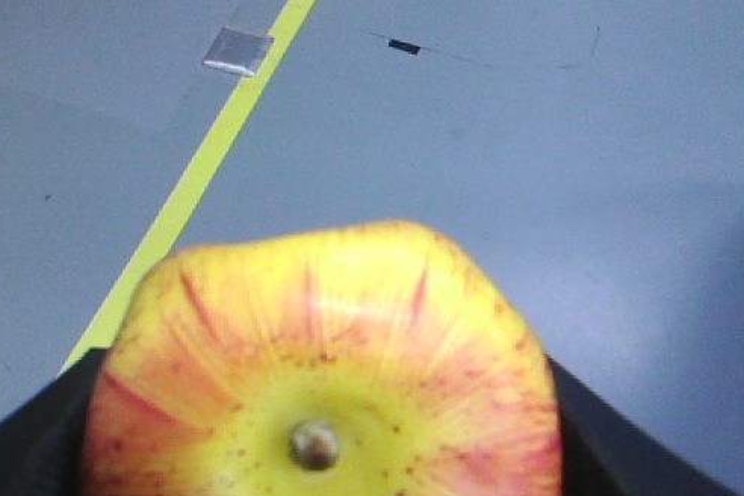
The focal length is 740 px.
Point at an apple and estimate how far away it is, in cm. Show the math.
Pixel: (321, 427)
Opposite edges: (89, 412), (557, 412)
Span in the image = 557 - 89 = 468 px
Physical span ≈ 5.8 cm
Distance from the camera = focal length · physical span / span in the image = 740 · 5.8 / 468 = 9.2 cm
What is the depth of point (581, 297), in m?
1.204
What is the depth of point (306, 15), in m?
1.596
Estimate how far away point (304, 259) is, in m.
0.097
